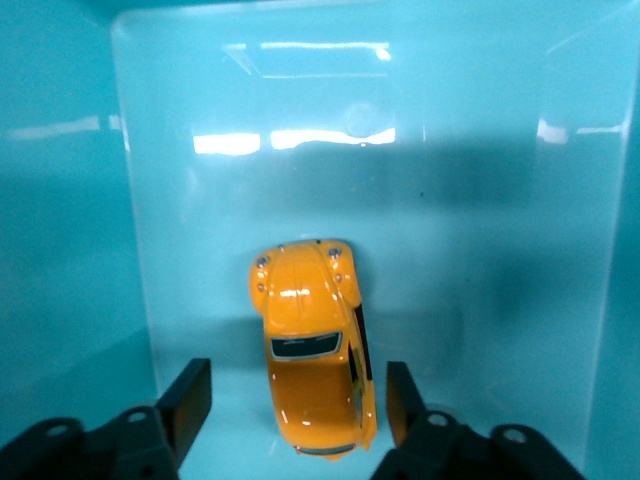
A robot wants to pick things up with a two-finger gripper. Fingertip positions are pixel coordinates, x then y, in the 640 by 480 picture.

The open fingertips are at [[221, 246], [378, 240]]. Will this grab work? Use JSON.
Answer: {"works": false, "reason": "off_balance"}

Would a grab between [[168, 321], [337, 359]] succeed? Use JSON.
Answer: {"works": false, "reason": "finger_hits_object"}

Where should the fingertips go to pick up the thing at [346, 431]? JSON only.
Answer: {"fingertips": [[257, 345], [390, 332]]}

